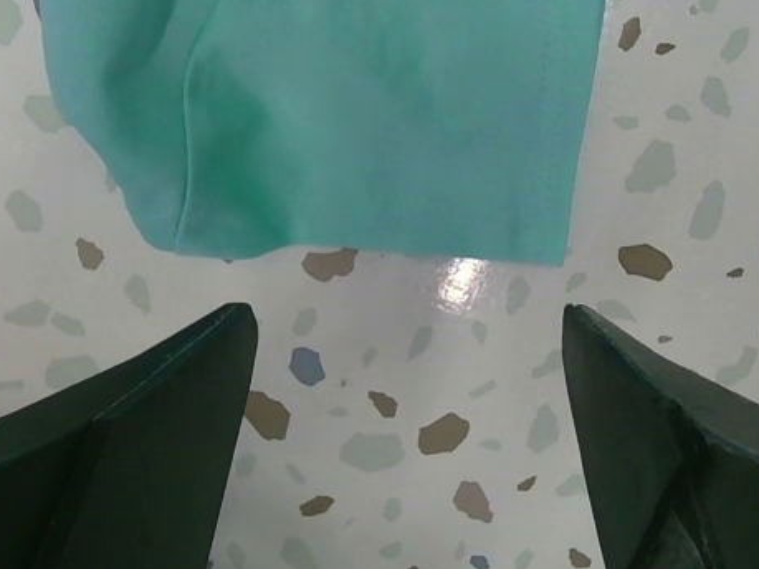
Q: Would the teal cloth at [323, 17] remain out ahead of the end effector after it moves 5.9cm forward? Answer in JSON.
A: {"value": true}
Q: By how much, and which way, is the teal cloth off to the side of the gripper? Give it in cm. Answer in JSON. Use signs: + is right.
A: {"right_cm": -2.7}
